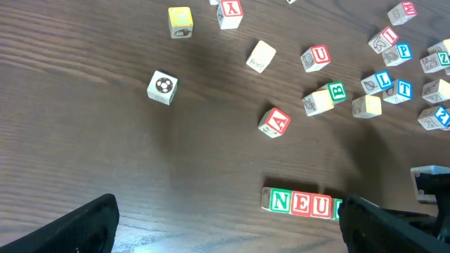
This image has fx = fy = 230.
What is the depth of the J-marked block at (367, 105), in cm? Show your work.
True size ~ 3.7 cm
Endpoints: (367, 95), (367, 118)
Size in pixels = 118 - 95 = 23 px
Distance = focal length * true size / size in pixels = 230 * 3.7 / 23 = 37.0 cm
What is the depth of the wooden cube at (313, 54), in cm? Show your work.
True size ~ 3.8 cm
Endpoints: (310, 47), (320, 69)
Size in pixels = sqrt((320 - 310)**2 + (69 - 47)**2) = 24 px
Distance = focal length * true size / size in pixels = 230 * 3.8 / 24 = 36.4 cm
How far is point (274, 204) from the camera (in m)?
0.293
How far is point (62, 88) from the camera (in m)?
0.289
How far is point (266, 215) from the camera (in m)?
0.318
